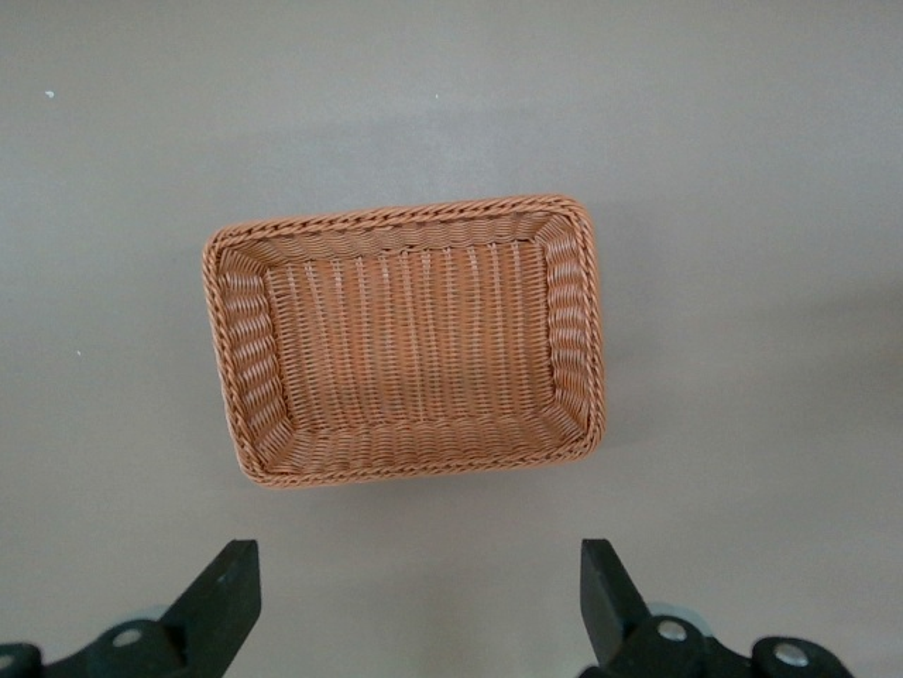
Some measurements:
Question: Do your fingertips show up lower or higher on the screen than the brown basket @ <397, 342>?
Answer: lower

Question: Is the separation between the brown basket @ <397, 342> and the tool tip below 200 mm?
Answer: no

